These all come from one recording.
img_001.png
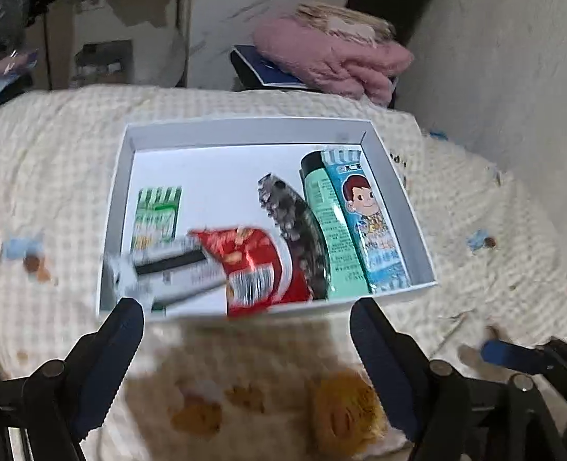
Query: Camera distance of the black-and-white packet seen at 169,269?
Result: 219 mm
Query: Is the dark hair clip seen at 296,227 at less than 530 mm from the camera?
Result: Yes
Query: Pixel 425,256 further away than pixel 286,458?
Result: Yes
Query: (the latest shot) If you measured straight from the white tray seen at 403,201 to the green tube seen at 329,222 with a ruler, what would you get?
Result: 76 mm
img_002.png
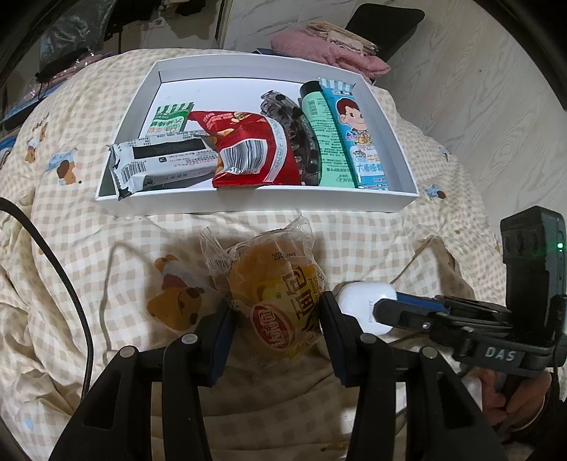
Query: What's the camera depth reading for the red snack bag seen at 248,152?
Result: 122 mm
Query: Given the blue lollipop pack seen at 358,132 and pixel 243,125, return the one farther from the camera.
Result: The blue lollipop pack seen at 358,132
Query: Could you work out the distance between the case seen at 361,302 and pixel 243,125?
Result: 151 mm
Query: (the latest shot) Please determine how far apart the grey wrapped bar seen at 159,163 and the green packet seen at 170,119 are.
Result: 88 mm
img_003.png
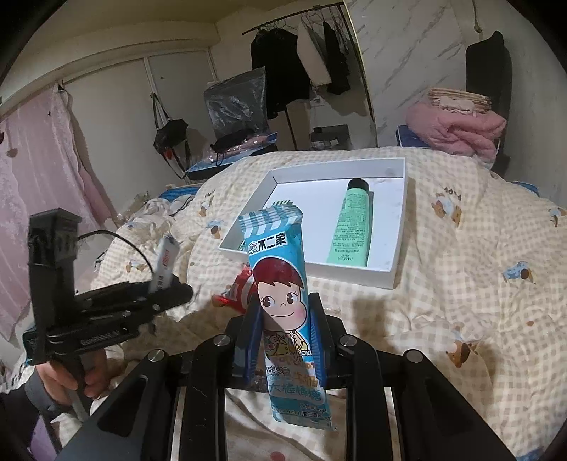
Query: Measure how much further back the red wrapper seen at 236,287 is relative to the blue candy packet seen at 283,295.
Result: 159 mm
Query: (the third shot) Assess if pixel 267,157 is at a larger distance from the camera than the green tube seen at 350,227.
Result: Yes
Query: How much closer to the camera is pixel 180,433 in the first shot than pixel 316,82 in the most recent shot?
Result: 979 mm
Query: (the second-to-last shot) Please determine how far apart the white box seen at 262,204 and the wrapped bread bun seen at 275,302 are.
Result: 84 mm
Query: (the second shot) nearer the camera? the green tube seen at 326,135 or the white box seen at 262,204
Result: The white box
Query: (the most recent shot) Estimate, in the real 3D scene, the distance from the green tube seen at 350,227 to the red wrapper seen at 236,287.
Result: 163 mm
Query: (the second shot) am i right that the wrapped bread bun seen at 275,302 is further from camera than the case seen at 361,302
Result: No
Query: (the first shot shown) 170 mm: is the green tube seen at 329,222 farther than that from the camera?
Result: Yes
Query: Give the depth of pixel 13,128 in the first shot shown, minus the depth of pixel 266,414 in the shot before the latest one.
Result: 189 mm
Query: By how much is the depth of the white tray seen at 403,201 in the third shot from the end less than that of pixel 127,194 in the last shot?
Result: 1002 mm
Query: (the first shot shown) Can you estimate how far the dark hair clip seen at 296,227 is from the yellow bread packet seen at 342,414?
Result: 152 mm
